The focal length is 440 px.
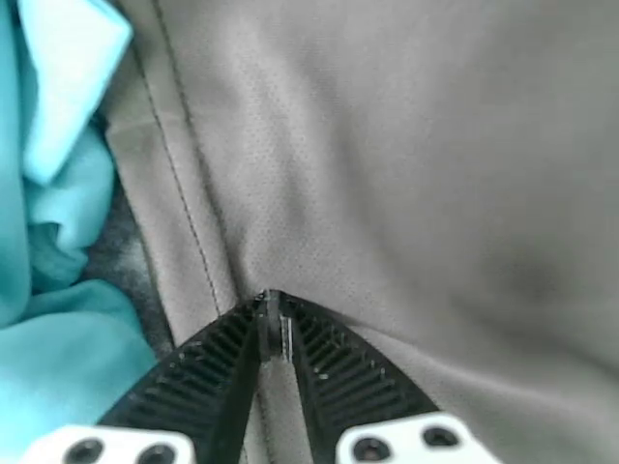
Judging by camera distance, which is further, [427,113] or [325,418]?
[427,113]

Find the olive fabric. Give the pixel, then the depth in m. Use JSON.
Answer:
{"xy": [406, 165], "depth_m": 0.114}

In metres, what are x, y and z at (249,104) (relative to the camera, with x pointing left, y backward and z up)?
(0.012, -0.105, 0.029)

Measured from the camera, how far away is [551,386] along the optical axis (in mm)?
127

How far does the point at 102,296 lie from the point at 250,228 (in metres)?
0.043

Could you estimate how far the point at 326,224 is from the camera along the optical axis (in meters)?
0.116

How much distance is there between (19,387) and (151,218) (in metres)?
0.045

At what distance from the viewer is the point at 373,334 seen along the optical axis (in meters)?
0.123

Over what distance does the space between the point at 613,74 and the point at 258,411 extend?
0.126 meters

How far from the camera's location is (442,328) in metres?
0.125

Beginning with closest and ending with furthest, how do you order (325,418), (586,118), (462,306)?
(325,418) → (586,118) → (462,306)

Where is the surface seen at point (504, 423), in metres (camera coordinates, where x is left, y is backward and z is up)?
(-0.060, -0.129, -0.057)

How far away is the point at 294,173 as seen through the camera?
0.363 feet

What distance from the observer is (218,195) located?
0.367ft

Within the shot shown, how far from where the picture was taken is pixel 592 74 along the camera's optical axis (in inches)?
3.98

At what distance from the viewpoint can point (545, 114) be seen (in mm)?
106

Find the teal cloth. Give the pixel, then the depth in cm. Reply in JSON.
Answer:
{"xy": [48, 242], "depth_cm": 10.3}

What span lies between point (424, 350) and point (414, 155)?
0.055 m
